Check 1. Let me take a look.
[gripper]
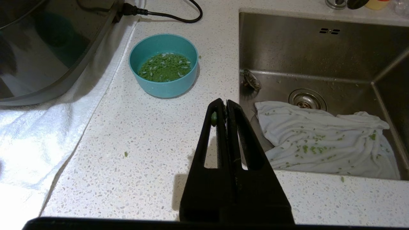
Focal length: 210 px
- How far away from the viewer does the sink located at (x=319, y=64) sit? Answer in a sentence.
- The sink located at (x=319, y=64) lies at roughly 56.1 centimetres from the camera.
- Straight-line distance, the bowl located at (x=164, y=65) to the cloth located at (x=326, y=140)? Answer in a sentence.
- The straight-line distance between the bowl located at (x=164, y=65) and the cloth located at (x=326, y=140) is 41.1 centimetres.
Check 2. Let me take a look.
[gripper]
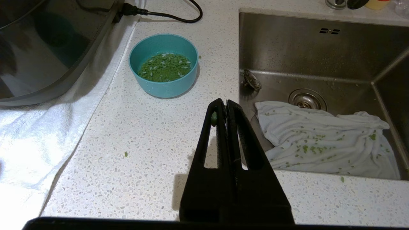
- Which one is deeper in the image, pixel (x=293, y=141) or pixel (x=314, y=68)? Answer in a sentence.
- Between pixel (x=314, y=68) and pixel (x=293, y=141), the greater distance from the camera belongs to pixel (x=314, y=68).
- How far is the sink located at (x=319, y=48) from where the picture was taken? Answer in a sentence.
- From the viewpoint of this photo, the sink located at (x=319, y=48) is 52.3 centimetres away.
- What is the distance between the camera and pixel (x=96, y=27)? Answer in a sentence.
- Pixel (x=96, y=27) is at a depth of 29.1 centimetres.
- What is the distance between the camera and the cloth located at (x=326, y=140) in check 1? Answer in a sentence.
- The depth of the cloth located at (x=326, y=140) in check 1 is 48.8 centimetres.
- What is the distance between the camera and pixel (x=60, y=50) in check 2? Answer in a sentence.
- Looking through the camera, pixel (x=60, y=50) in check 2 is about 24.0 centimetres away.
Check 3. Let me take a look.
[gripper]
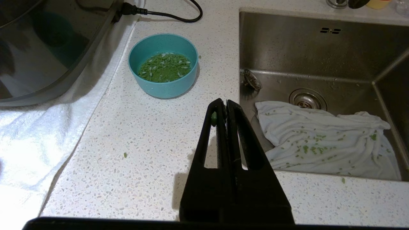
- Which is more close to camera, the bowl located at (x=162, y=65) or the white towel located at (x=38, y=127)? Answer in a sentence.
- Depth-wise, of the bowl located at (x=162, y=65) and the white towel located at (x=38, y=127), the nearer is the white towel.
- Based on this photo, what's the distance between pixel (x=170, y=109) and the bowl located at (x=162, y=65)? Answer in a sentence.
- The actual distance between pixel (x=170, y=109) and the bowl located at (x=162, y=65) is close to 8.3 centimetres.
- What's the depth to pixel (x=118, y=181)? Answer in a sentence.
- Seen from the camera, pixel (x=118, y=181) lies at a depth of 26.3 centimetres.
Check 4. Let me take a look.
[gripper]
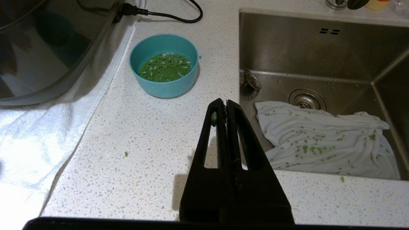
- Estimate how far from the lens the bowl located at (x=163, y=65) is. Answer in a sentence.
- From the viewpoint of this photo, the bowl located at (x=163, y=65) is 35.2 centimetres away.
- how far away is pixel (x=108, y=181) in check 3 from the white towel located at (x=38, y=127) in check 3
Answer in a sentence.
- The distance separating the white towel located at (x=38, y=127) in check 3 and pixel (x=108, y=181) in check 3 is roughly 12.7 centimetres.
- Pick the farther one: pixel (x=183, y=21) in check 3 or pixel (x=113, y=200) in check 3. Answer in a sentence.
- Out of pixel (x=183, y=21) in check 3 and pixel (x=113, y=200) in check 3, the one further from the camera is pixel (x=183, y=21) in check 3.
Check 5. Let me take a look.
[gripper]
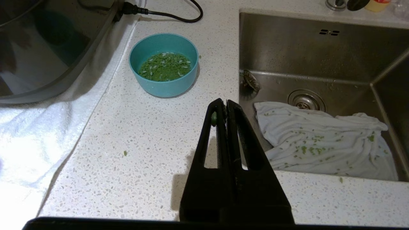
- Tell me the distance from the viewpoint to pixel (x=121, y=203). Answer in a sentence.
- The depth of pixel (x=121, y=203) is 25.0 centimetres.
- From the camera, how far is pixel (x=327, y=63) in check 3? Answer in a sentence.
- The range from the camera to pixel (x=327, y=63) in check 3 is 55.3 centimetres.
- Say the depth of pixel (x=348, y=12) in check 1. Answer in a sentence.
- The depth of pixel (x=348, y=12) in check 1 is 47.6 centimetres.
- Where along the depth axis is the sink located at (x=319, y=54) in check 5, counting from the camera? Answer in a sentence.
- The sink located at (x=319, y=54) in check 5 lies at roughly 53.7 centimetres from the camera.
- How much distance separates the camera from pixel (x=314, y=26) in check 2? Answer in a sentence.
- The distance from the camera to pixel (x=314, y=26) in check 2 is 48.3 centimetres.
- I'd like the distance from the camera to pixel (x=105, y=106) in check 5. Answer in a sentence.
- The range from the camera to pixel (x=105, y=106) in check 5 is 31.8 centimetres.
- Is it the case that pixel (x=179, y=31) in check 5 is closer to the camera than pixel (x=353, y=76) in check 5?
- yes
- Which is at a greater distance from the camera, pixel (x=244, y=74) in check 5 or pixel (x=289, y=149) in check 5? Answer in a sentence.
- Depth comparison of pixel (x=244, y=74) in check 5 and pixel (x=289, y=149) in check 5: the farther is pixel (x=244, y=74) in check 5.
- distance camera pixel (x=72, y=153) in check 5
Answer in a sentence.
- The range from the camera to pixel (x=72, y=153) in check 5 is 27.9 centimetres.
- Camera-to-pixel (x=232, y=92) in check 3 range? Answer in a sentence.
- Pixel (x=232, y=92) in check 3 appears at a camera distance of 34.0 centimetres.
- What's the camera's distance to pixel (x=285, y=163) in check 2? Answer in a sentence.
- Along the camera's viewing axis, pixel (x=285, y=163) in check 2 is 45.2 centimetres out.
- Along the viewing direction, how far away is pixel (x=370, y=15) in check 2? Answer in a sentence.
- In camera coordinates, pixel (x=370, y=15) in check 2 has a depth of 47.2 centimetres.
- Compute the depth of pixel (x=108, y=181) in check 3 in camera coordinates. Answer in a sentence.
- The distance from the camera to pixel (x=108, y=181) in check 3 is 26.3 centimetres.
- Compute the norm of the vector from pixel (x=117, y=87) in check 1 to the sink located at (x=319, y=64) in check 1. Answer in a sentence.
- Pixel (x=117, y=87) in check 1 and the sink located at (x=319, y=64) in check 1 sit about 51.8 centimetres from each other.
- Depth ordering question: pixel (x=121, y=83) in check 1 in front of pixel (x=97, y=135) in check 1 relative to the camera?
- no
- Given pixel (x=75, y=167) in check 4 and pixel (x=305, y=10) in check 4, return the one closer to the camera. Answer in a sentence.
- In the depth comparison of pixel (x=75, y=167) in check 4 and pixel (x=305, y=10) in check 4, the closer one is pixel (x=75, y=167) in check 4.
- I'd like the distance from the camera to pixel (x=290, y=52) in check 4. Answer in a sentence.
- From the look of it, pixel (x=290, y=52) in check 4 is 54.2 centimetres from the camera.
